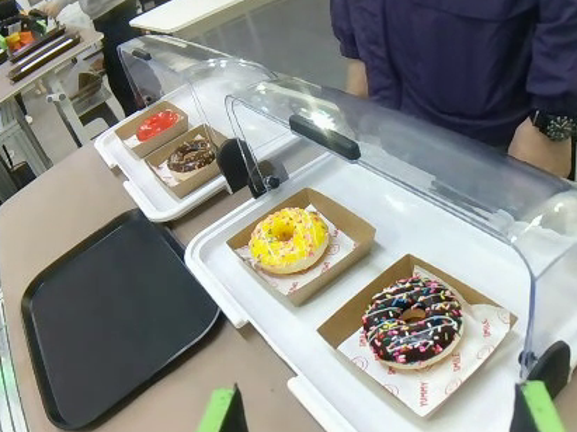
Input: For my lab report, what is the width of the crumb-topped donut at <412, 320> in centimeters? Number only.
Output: 9.1
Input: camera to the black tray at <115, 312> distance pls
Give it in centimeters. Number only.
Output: 62.2
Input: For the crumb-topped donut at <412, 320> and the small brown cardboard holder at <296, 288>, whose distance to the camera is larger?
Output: small brown cardboard holder
